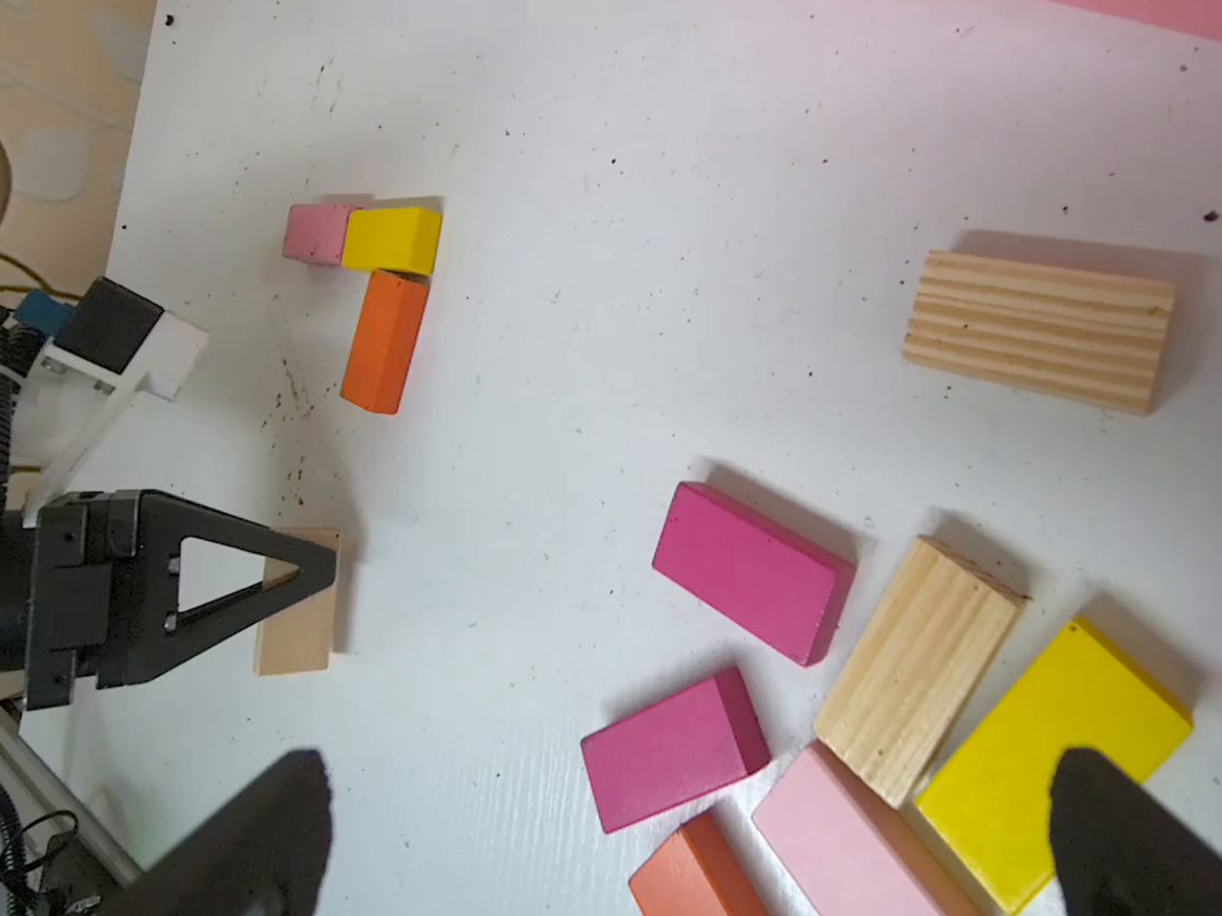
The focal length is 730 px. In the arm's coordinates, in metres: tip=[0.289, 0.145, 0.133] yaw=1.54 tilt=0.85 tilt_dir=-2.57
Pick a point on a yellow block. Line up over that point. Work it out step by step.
Yellow block: at (1080, 700)
Where the gripper would land: (921, 679)
Gap right in the picture ≈ 0.036 m
Gap up in the picture ≈ -0.002 m
Picture right, in the arm's axes = (cos(yaw), sin(yaw)) = (cos(1.54), sin(1.54)) = (0.031, 1.000)
Picture up, in the arm's axes = (-sin(yaw), cos(yaw)) = (-1.000, 0.031)
Move = gap right · picture right + gap up · picture up = 0.036 · (0.031, 1.000) + (-0.002) · (-1.000, 0.031) = (0.003, 0.036) m
Target = tip + move = (0.289, 0.145) + (0.003, 0.036) = (0.292, 0.181) m
Distance to move = √(0.003² + 0.036²) = 0.036 m
Lined up before the move (within 0.02 m)? 0.036 ≥ 0.02, so no
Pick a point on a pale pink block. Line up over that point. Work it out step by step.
Pale pink block: at (885, 894)
Where the gripper would land: (921, 679)
Gap right in the picture ≈ -0.012 m
Gap up in the picture ≈ -0.050 m
Picture right, in the arm's axes = (cos(yaw), sin(yaw)) = (cos(1.54), sin(1.54)) = (0.031, 1.000)
Picture up, in the arm's axes = (-sin(yaw), cos(yaw)) = (-1.000, 0.031)
Move = gap right · picture right + gap up · picture up = -0.012 · (0.031, 1.000) + (-0.050) · (-1.000, 0.031) = (0.050, -0.014) m
Target = tip + move = (0.289, 0.145) + (0.050, -0.014) = (0.339, 0.131) m
Distance to move = √(0.050² + (-0.014)²) = 0.052 m
Lined up before the move (within 0.02 m)? 0.052 ≥ 0.02, so no
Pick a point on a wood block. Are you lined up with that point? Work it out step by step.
Wood block: at (1023, 325)
Where the gripper would land: (921, 679)
Gap right in the picture ≈ 0.031 m
Gap up in the picture ≈ 0.083 m
Picture right, in the arm's axes = (cos(yaw), sin(yaw)) = (cos(1.54), sin(1.54)) = (0.031, 1.000)
Picture up, in the arm's axes = (-sin(yaw), cos(yaw)) = (-1.000, 0.031)
Move = gap right · picture right + gap up · picture up = 0.031 · (0.031, 1.000) + 0.083 · (-1.000, 0.031) = (-0.082, 0.034) m
Target = tip + move = (0.289, 0.145) + (-0.082, 0.034) = (0.207, 0.179) m
Distance to move = √((-0.082)² + 0.034²) = 0.089 m
Lined up (within 0.02 m)? 0.089 ≥ 0.02, so no
